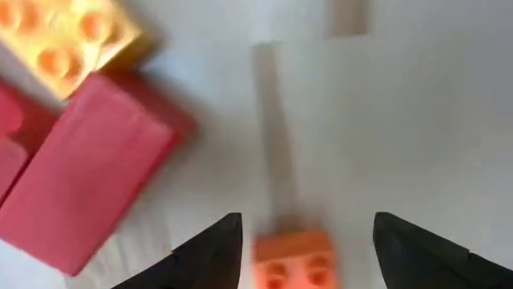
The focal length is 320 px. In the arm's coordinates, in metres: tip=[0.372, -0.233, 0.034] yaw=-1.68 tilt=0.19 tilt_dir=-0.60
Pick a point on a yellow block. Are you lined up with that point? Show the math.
Yellow block: pixel (62, 31)
Where the gripper would land: (296, 207)
Offset right in the picture ≈ -0.072 m
Offset up in the picture ≈ 0.062 m
Picture right, in the arm's axes = (cos(yaw), sin(yaw)) = (cos(-1.68), sin(-1.68)) = (-0.109, -0.994)
Picture up, in the arm's axes = (-sin(yaw), cos(yaw)) = (0.994, -0.109)
Move = offset right · picture right + offset up · picture up = -0.072 · (-0.109, -0.994) + 0.062 · (0.994, -0.109) = (0.069, 0.065) m
Target = tip + move = (0.372, -0.233) + (0.069, 0.065) = (0.441, -0.168) m
Length of the move = √(0.069² + 0.065²) = 0.095 m
Lined up (within 0.02 m)? 0.095 ≥ 0.02, so no
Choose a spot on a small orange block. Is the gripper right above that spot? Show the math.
Small orange block: pixel (295, 283)
Where the gripper would land: (296, 207)
Offset right in the picture ≈ -0.002 m
Offset up in the picture ≈ -0.025 m
Picture right, in the arm's axes = (cos(yaw), sin(yaw)) = (cos(-1.68), sin(-1.68)) = (-0.109, -0.994)
Picture up, in the arm's axes = (-sin(yaw), cos(yaw)) = (0.994, -0.109)
Move = offset right · picture right + offset up · picture up = -0.002 · (-0.109, -0.994) + (-0.025) · (0.994, -0.109) = (-0.025, 0.005) m
Target = tip + move = (0.372, -0.233) + (-0.025, 0.005) = (0.347, -0.228) m
Length of the move = √((-0.025)² + 0.005²) = 0.025 m
Lined up (within 0.02 m)? 0.025 ≥ 0.02, so no
